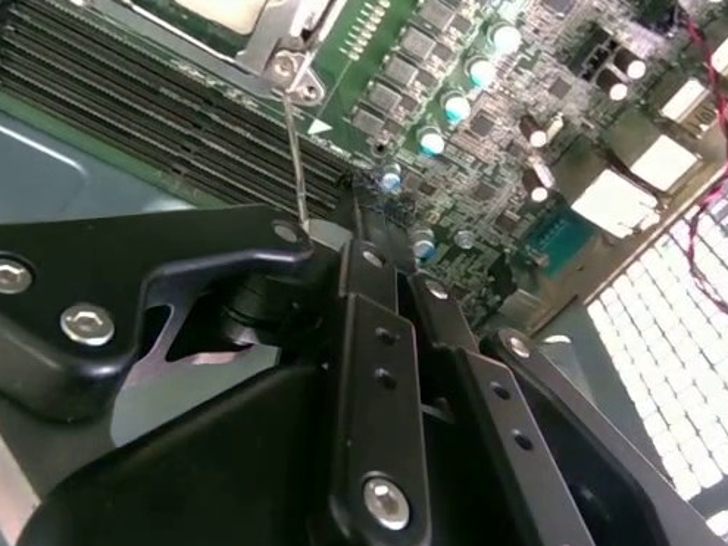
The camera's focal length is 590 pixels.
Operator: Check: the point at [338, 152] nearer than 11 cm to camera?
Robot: no
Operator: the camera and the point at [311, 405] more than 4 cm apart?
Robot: yes
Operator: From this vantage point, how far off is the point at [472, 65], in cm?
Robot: 18.8 cm
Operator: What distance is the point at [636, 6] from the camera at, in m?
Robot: 0.185 m
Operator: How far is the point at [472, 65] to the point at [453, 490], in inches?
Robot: 5.8 in
